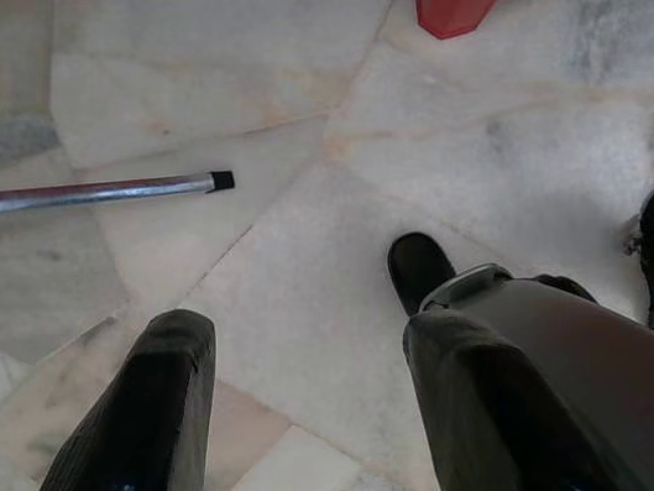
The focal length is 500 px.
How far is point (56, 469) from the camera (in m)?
0.068
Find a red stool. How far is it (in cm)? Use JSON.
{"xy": [448, 19], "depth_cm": 53.7}
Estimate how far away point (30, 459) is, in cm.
75.0
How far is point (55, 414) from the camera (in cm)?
72.6
